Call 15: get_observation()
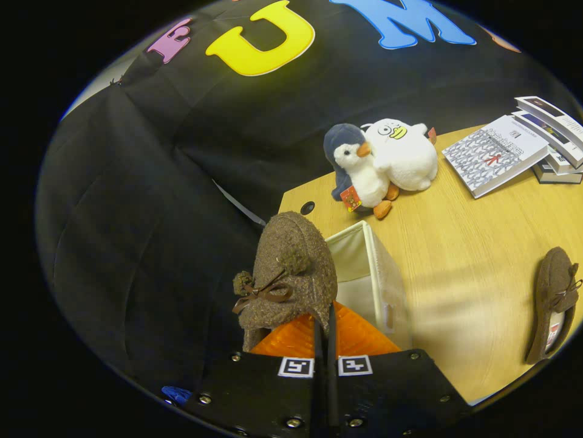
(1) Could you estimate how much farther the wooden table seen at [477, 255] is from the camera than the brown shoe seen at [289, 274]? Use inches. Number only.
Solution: 3.7
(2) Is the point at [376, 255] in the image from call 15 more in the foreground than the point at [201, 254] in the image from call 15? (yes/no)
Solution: yes
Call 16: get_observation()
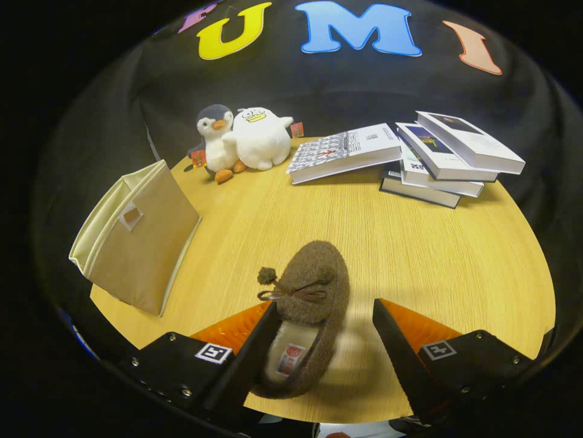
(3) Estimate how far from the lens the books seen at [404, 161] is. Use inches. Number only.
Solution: 12.4
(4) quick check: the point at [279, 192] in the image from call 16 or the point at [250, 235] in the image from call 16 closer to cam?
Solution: point at [250, 235] in the image from call 16
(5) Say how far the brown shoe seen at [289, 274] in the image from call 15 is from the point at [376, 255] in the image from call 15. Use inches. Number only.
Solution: 4.7
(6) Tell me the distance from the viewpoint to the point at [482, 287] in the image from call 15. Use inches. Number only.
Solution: 7.6
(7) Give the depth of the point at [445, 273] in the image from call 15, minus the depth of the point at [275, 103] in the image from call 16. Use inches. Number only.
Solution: -12.5
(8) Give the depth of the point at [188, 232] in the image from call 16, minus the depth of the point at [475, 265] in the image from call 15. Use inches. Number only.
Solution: 6.7
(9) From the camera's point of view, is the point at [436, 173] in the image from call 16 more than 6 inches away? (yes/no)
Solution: yes
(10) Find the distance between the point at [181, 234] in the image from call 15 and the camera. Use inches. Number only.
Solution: 30.8
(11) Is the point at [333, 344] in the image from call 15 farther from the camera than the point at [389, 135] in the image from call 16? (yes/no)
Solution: no
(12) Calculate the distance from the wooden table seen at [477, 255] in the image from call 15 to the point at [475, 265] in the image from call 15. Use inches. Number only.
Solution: 0.8
